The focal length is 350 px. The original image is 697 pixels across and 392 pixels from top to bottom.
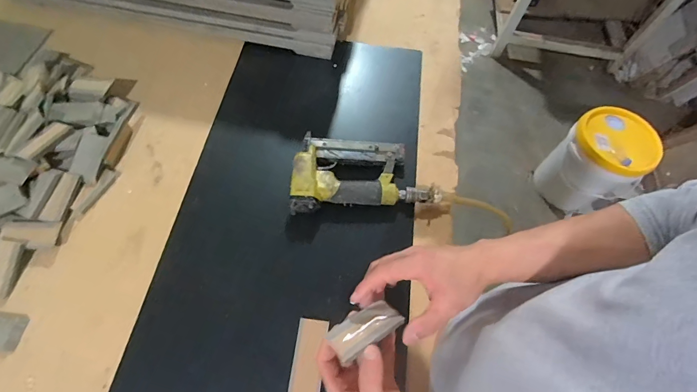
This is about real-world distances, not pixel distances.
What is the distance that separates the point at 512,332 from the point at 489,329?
4.1 cm

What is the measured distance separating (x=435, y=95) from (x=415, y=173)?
191 mm

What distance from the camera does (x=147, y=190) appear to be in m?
0.568

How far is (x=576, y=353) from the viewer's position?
0.259 m

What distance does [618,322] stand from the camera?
0.237 metres

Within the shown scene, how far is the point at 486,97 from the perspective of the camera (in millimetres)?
1869

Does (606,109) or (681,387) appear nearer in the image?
(681,387)

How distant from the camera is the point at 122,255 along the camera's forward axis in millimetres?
534

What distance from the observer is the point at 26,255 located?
1.656 ft

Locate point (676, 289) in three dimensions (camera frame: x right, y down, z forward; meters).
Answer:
(0.204, 0.058, 0.218)

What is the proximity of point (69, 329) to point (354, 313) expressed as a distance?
408 millimetres

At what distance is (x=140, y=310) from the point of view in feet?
1.672

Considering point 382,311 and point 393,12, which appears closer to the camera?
point 382,311

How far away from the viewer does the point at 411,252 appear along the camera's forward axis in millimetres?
390

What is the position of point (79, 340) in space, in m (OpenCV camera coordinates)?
(-0.369, 0.199, 0.480)

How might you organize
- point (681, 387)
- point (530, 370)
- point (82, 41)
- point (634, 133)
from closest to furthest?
point (681, 387)
point (530, 370)
point (82, 41)
point (634, 133)

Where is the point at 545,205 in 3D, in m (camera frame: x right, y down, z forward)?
(0.862, 0.040, 1.531)

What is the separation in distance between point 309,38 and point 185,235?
430mm

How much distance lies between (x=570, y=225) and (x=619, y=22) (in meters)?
2.482

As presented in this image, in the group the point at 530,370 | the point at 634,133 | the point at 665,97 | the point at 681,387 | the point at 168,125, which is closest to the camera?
the point at 681,387

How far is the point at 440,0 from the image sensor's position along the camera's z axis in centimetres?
82.0

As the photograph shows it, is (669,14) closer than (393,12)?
No

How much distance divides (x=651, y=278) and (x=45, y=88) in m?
0.851
